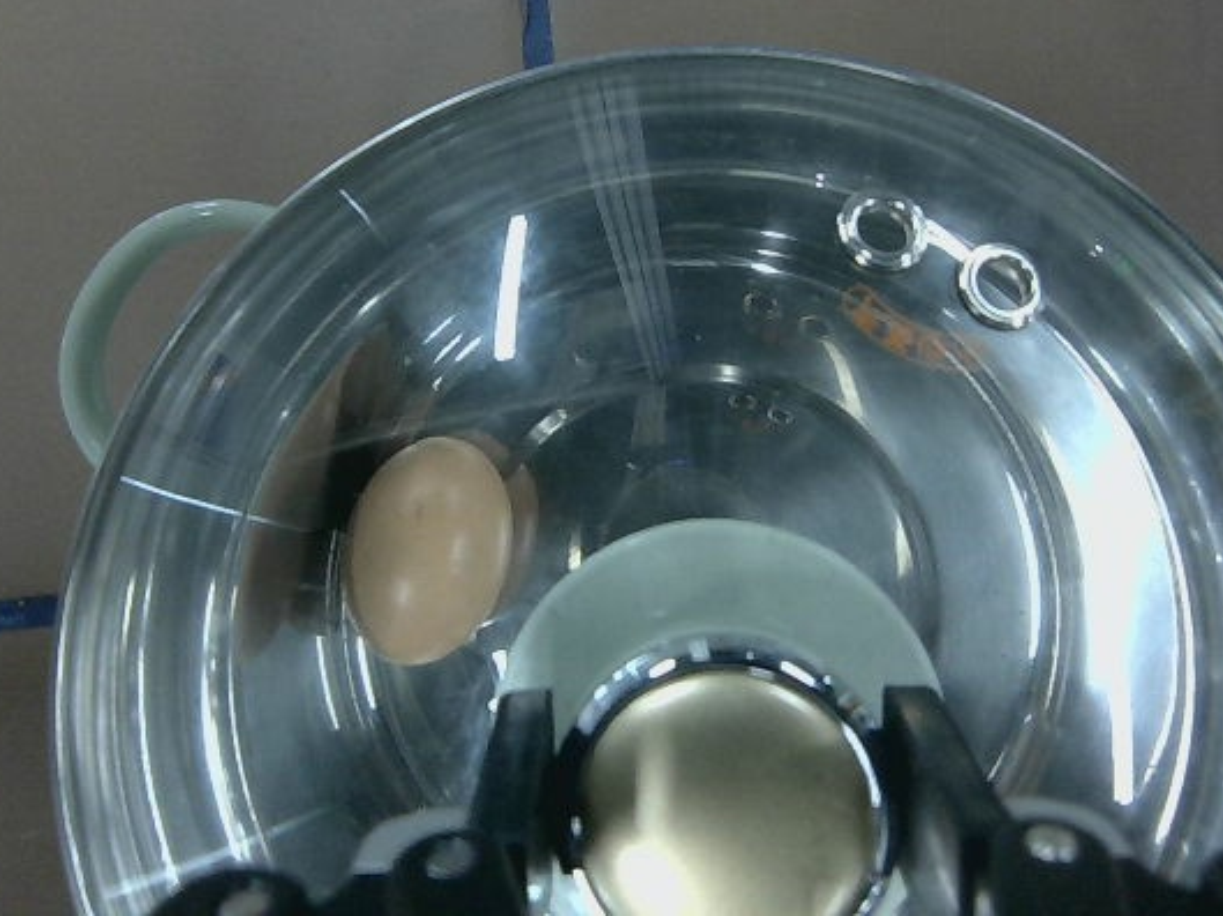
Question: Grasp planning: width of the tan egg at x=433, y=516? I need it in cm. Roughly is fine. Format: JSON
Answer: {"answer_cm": 4}

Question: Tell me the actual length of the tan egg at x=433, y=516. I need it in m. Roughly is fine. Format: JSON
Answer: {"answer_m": 0.05}

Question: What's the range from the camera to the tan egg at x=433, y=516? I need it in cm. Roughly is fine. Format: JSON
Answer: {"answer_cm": 26}

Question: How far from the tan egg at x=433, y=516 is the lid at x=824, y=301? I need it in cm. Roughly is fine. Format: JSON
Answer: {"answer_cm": 11}

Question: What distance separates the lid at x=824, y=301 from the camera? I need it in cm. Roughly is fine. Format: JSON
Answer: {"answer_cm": 23}

